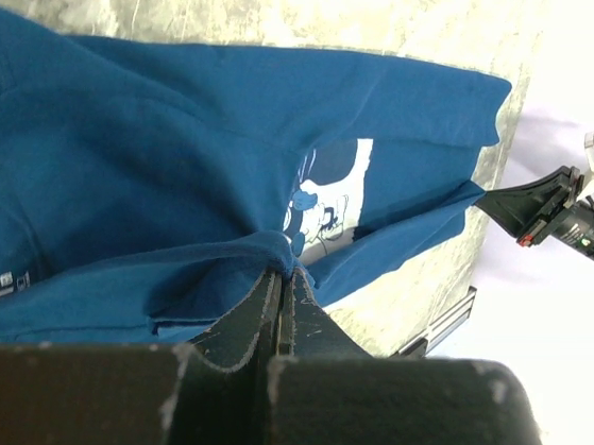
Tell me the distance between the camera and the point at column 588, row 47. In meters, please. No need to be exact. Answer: About 0.58 m.
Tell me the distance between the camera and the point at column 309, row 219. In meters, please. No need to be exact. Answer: About 0.38 m.
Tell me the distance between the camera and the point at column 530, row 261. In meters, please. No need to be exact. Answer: About 0.73 m.
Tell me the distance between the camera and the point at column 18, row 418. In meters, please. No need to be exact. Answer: About 0.03 m.
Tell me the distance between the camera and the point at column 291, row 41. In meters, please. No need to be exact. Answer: About 0.29 m.
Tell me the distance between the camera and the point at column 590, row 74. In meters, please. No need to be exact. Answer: About 0.59 m.
